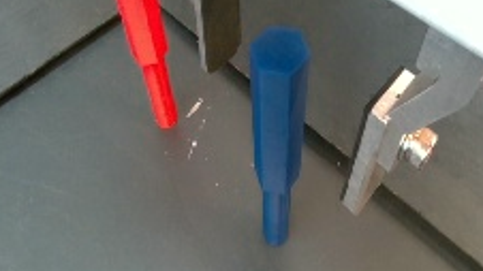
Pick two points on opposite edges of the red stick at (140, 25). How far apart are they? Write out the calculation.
Physical span ≈ 2.0 cm
Endpoints: (125, 29), (161, 20)
Span in the image = √((161 - 125)² + (29 - 20)²) = 37 px
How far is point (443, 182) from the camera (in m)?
0.19
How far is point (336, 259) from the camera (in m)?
0.19
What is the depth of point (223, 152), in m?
0.23
